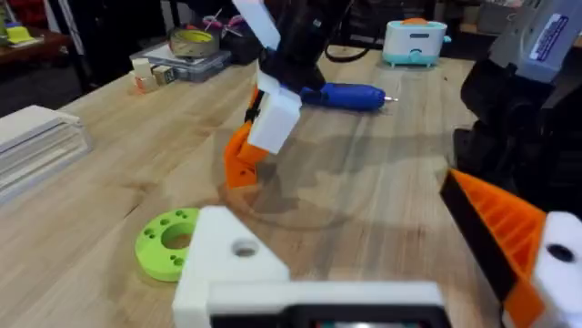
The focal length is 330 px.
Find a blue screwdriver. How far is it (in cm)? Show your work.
Position in the image: (360, 98)
Opposite edges: (348, 109), (350, 84)
Size in the image = sqrt((350 - 348)^2 + (109 - 84)^2) = 25 px
Actual size: about 4.5 cm
Distance from the camera = focal length * actual size / size in the image = 330 * 4.5 / 25 = 59.4 cm
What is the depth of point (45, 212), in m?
0.404
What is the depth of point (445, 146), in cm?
52.7
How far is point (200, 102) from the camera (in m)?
0.643
